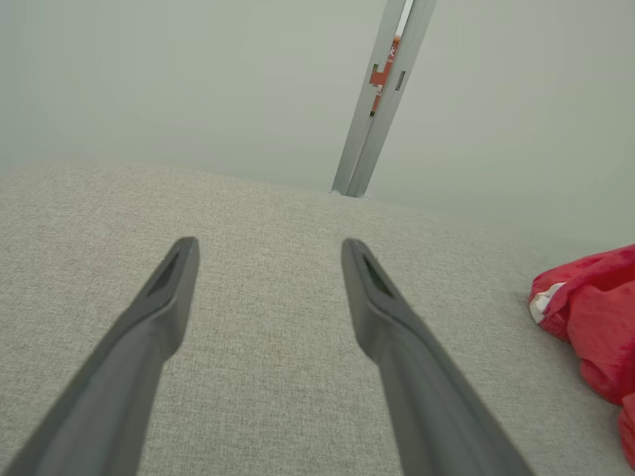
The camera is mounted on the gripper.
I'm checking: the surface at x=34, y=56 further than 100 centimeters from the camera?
No.
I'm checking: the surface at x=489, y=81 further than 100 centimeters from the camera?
No.
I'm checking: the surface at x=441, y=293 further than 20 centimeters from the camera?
Yes.
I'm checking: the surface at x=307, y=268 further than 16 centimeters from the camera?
Yes.
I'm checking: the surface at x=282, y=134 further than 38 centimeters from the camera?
Yes.
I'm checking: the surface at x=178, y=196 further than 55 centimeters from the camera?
No.
